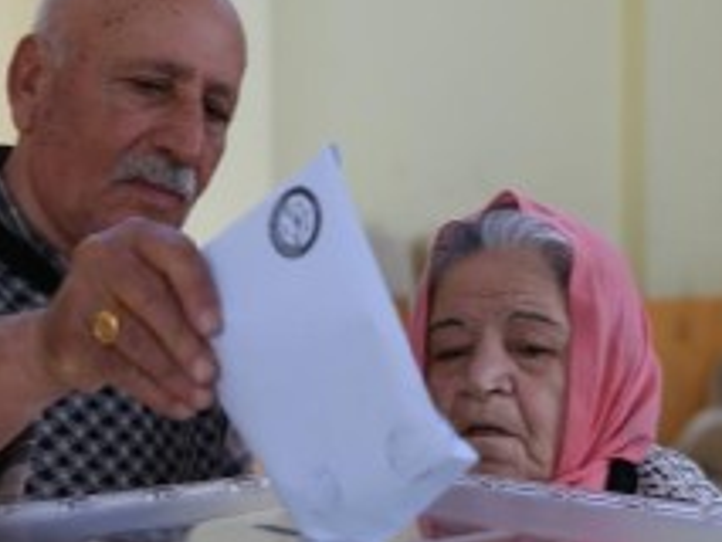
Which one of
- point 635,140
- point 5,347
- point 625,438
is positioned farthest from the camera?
point 635,140

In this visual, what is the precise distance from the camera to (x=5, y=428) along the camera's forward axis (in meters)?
1.39

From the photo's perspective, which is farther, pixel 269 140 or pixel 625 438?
pixel 269 140

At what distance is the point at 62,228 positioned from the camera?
1858 mm

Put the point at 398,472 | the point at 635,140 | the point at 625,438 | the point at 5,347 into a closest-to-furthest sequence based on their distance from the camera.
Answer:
1. the point at 398,472
2. the point at 5,347
3. the point at 625,438
4. the point at 635,140

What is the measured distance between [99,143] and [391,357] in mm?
787

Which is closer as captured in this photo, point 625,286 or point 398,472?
point 398,472

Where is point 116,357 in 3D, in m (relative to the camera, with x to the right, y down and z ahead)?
(-0.14, 0.05, 1.24)

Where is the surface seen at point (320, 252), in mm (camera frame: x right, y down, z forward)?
(-20, -9, 1116)

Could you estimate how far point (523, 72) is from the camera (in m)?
5.85

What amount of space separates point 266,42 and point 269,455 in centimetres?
378

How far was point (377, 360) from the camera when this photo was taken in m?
1.10

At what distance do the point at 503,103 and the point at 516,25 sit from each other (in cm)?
21

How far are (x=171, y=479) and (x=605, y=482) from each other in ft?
1.13

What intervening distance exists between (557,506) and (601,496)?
1.6 inches

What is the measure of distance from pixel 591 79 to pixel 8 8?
6.13 feet

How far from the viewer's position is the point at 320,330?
3.68 feet

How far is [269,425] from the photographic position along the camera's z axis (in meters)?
1.17

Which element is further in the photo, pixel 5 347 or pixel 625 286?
pixel 625 286

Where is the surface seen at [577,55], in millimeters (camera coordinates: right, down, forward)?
(579, -574, 5985)

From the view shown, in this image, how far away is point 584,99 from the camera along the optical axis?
236 inches

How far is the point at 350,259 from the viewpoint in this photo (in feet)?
3.60

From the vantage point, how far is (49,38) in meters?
1.90
